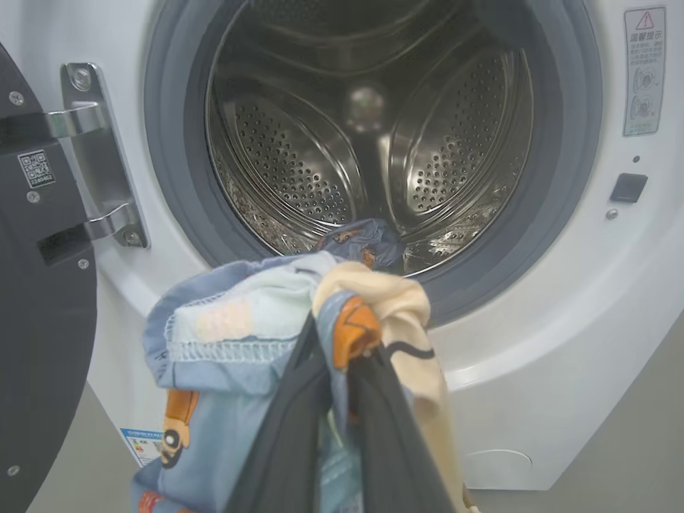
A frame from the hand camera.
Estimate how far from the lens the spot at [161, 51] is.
~8.5 in
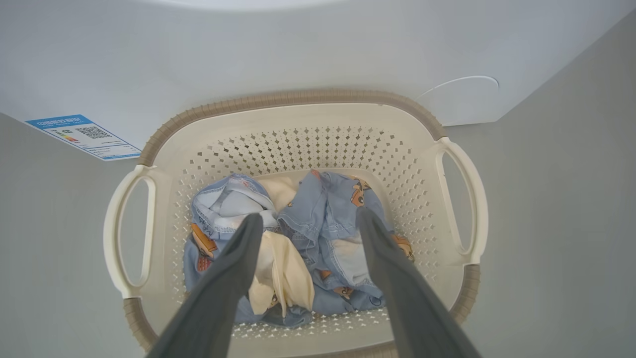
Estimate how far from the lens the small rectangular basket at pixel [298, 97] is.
~9.4 in
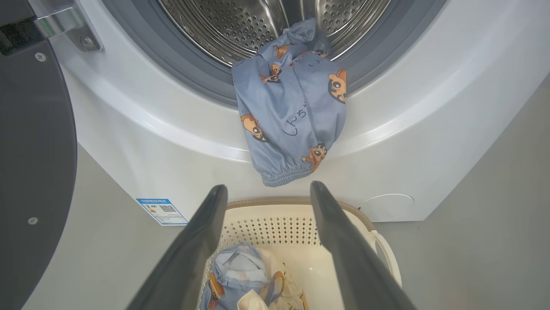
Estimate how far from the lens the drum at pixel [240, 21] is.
~18.7 in
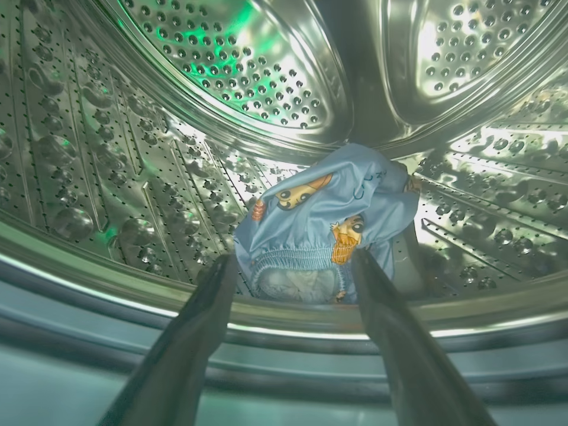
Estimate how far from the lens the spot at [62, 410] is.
~4.6 in
